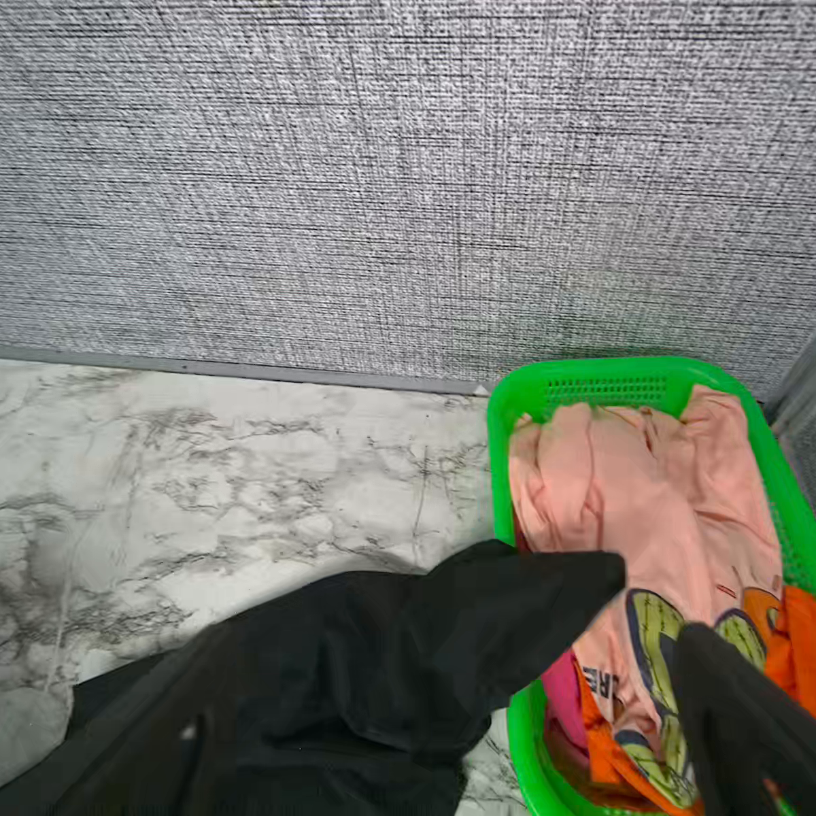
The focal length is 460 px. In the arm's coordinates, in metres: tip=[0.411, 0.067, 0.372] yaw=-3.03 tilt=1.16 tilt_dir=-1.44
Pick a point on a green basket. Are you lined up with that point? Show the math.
Green basket: pixel (632, 381)
Spot straight below the gripper: (477, 768)
Error right in the image ≈ 0.169 m
Error up in the image ≈ 0.303 m
Image right, in the arm's axes = (cos(yaw), sin(yaw)) = (cos(-3.03), sin(-3.03)) = (-0.994, -0.111)
Image up, in the arm's axes = (-sin(yaw), cos(yaw)) = (0.111, -0.994)
Move = error right · image right + error up · image up = 0.169 · (-0.994, -0.111) + 0.303 · (0.111, -0.994) = (-0.134, -0.320) m
Target = tip + move = (0.411, 0.067) + (-0.134, -0.320) = (0.277, -0.253) m
Distance to move = √((-0.134)² + (-0.320)²) = 0.347 m
Lined up (within 0.02 m)? 0.347 ≥ 0.02, so no
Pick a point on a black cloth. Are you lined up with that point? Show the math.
Black cloth: pixel (324, 704)
Spot straight below the gripper: (477, 768)
Error right in the image ≈ -0.133 m
Error up in the image ≈ 0.040 m
Image right, in the arm's axes = (cos(yaw), sin(yaw)) = (cos(-3.03), sin(-3.03)) = (-0.994, -0.111)
Image up, in the arm's axes = (-sin(yaw), cos(yaw)) = (0.111, -0.994)
Move = error right · image right + error up · image up = -0.133 · (-0.994, -0.111) + 0.040 · (0.111, -0.994) = (0.137, -0.025) m
Target = tip + move = (0.411, 0.067) + (0.137, -0.025) = (0.548, 0.042) m
Distance to move = √(0.137² + (-0.025)²) = 0.139 m
Lined up (within 0.02 m)? 0.139 ≥ 0.02, so no
